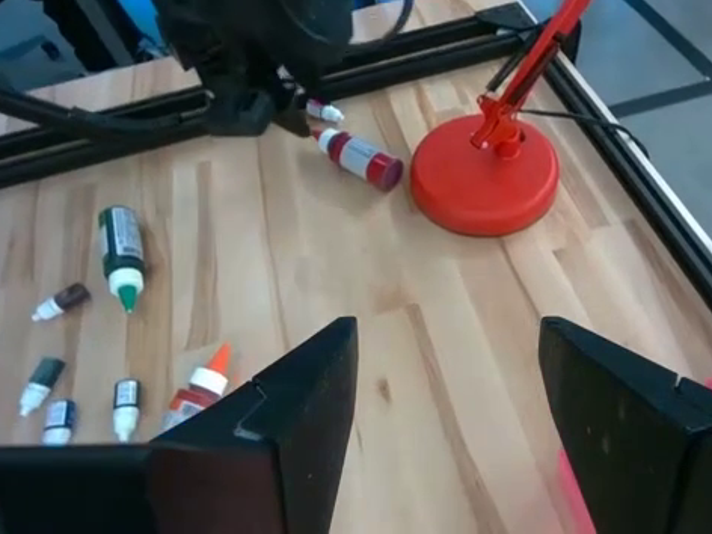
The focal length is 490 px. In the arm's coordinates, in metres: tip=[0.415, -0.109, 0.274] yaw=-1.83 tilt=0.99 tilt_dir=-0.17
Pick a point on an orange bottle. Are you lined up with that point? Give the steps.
Orange bottle: at (201, 392)
Going straight down, the gripper lands at: (484, 526)
Offset right in the image ≈ -0.208 m
Offset up in the image ≈ 0.089 m
Image right, in the arm's axes = (cos(yaw), sin(yaw)) = (cos(-1.83), sin(-1.83)) = (-0.256, -0.967)
Image up, in the arm's axes = (-sin(yaw), cos(yaw)) = (0.967, -0.256)
Move = offset right × image right + offset up × image up = -0.208 × (-0.256, -0.967) + 0.089 × (0.967, -0.256) = (0.139, 0.178) m
Goal = tip + move = (0.415, -0.109) + (0.139, 0.178) = (0.554, 0.069) m
Length of the move = √(0.139² + 0.178²) = 0.226 m
Lined up (within 0.02 m)? 0.226 ≥ 0.02, so no
